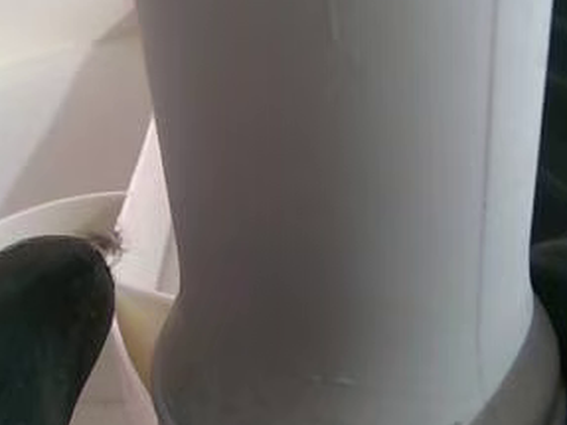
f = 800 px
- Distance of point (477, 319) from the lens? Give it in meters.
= 0.073
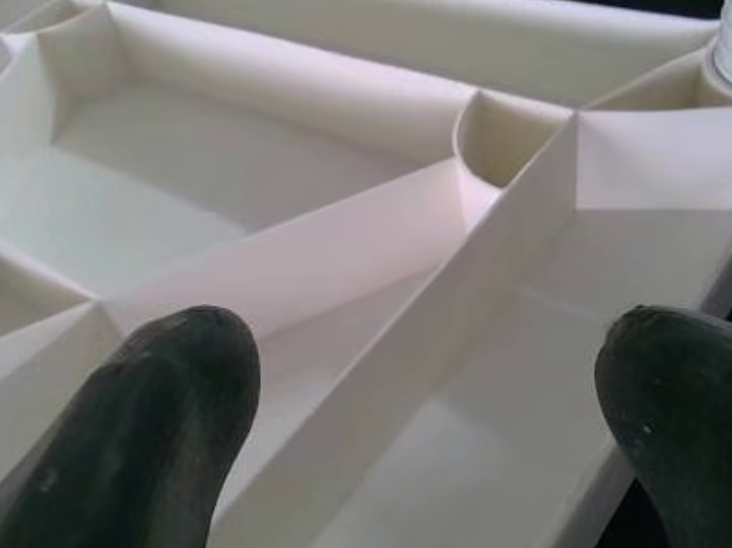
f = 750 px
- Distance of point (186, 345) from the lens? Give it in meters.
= 0.084
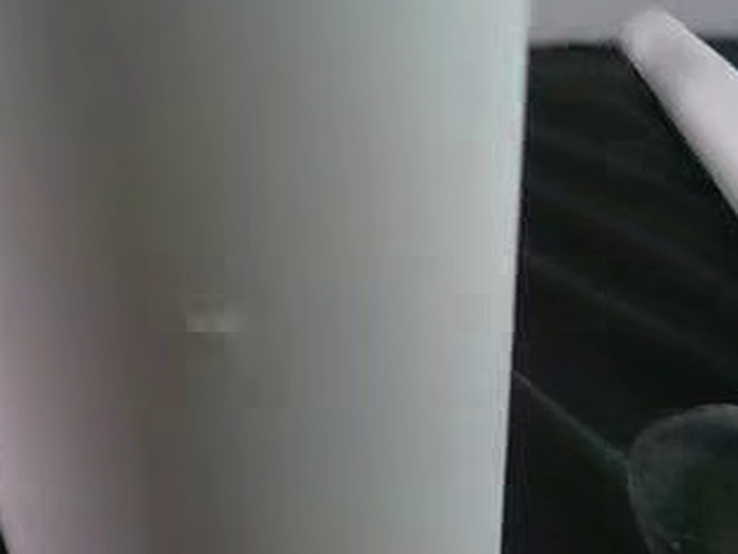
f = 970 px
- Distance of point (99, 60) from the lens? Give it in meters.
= 0.048
